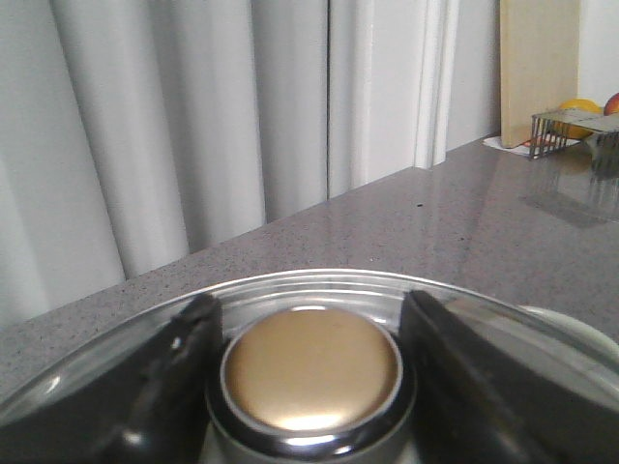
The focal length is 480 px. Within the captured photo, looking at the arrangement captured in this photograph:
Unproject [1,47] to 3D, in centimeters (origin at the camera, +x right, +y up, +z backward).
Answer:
(-23.3, 12.4, -36.2)

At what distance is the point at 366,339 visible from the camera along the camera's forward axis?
0.107 m

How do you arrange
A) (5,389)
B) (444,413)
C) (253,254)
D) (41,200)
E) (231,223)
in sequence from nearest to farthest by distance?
1. (444,413)
2. (5,389)
3. (41,200)
4. (253,254)
5. (231,223)

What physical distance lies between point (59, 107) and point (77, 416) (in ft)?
1.344

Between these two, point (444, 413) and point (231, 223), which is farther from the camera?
point (231, 223)

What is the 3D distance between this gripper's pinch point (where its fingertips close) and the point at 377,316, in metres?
0.118

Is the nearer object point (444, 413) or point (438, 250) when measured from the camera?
point (444, 413)

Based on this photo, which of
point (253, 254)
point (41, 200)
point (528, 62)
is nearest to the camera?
point (41, 200)

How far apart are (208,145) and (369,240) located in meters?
0.221

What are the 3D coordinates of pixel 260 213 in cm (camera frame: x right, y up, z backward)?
(-6.4, -0.1, -61.2)

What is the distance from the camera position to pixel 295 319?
0.114m

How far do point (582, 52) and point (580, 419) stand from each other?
118.6 centimetres

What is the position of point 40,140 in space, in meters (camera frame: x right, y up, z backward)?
(-0.226, 0.060, -0.403)

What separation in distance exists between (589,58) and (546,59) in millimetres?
204

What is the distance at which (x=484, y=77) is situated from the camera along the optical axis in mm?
855

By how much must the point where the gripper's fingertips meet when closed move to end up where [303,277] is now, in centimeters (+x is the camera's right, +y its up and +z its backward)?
(-0.3, 0.1, -12.1)

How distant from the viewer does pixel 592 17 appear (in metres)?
1.015

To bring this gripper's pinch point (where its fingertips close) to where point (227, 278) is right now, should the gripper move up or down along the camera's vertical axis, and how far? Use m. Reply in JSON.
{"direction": "down", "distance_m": 0.035}

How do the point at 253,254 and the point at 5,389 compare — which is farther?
the point at 253,254

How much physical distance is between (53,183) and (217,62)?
0.212 m

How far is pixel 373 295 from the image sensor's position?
23.2 cm

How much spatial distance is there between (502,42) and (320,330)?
842mm

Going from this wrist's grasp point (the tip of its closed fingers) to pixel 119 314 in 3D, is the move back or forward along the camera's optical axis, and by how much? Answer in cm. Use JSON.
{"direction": "forward", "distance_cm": 31.8}

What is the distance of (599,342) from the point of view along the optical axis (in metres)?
0.211

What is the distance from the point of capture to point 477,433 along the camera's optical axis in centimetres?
7.0

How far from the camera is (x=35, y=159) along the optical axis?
0.405 metres

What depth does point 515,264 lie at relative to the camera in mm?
507
